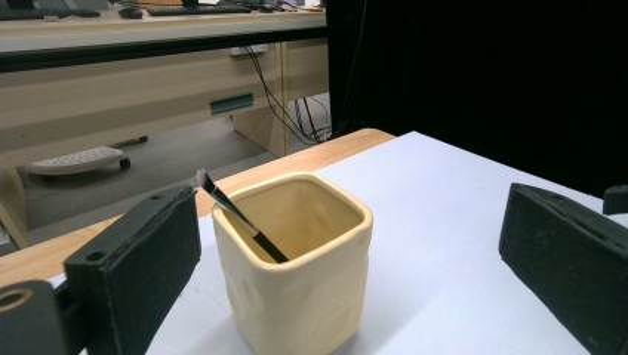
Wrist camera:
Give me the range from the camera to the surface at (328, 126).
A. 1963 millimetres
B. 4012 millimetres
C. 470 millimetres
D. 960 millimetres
A
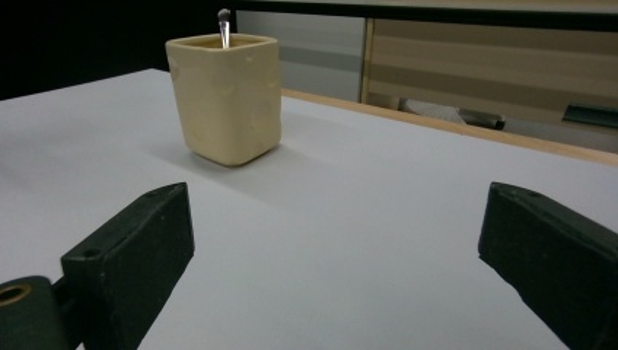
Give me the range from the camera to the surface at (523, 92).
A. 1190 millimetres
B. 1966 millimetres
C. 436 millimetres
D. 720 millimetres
A
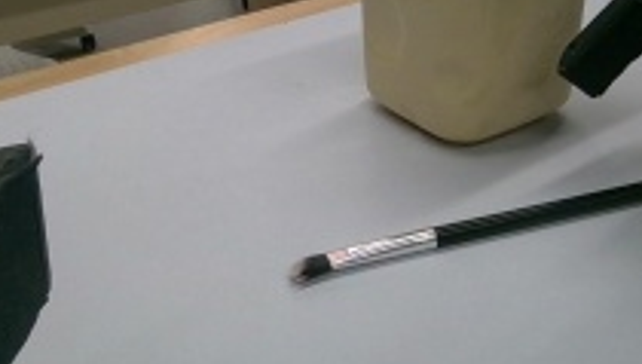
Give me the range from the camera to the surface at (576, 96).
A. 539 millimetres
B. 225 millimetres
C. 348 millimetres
C
